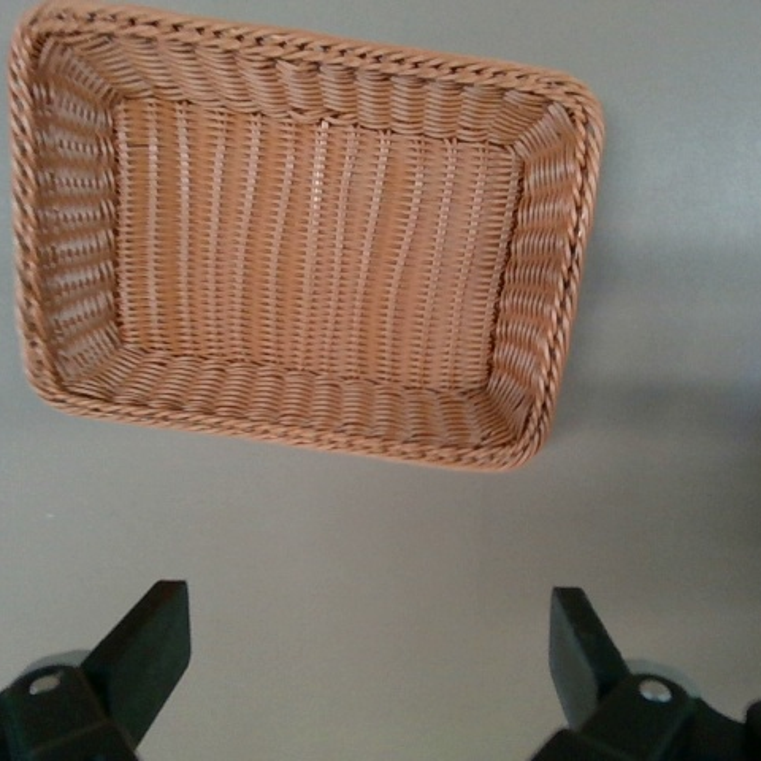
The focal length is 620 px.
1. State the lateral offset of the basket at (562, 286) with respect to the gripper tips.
Right: 104 mm
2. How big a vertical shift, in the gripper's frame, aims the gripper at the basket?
Up: 105 mm
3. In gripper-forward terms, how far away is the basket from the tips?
223 mm
